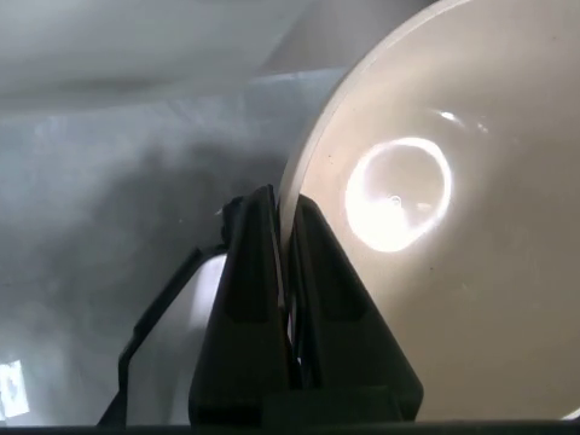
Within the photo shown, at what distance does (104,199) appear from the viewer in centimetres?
58.3

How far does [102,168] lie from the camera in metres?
0.58

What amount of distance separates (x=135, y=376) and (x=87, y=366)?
0.826 ft

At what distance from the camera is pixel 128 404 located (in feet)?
1.40

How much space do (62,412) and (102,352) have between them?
0.437ft

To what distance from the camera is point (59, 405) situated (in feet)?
2.02

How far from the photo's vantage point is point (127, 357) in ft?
1.40

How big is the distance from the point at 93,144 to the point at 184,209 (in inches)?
6.61

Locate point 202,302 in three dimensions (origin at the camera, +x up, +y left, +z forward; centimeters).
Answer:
(-9.5, 9.7, 42.9)

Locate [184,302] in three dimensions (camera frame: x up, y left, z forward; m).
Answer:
(-0.094, 0.116, 0.422)

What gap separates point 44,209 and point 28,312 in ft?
0.54

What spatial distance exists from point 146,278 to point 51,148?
0.24 meters

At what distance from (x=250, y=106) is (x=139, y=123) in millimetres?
178

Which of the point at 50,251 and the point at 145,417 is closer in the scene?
the point at 145,417

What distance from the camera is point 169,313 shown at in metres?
0.42

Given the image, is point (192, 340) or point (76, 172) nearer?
point (192, 340)

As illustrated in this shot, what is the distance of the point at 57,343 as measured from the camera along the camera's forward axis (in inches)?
23.14

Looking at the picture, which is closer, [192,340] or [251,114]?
[192,340]

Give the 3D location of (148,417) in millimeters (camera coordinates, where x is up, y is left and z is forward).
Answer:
(-230, 163, 434)

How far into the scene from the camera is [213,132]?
62.3cm

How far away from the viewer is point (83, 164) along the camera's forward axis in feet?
1.86
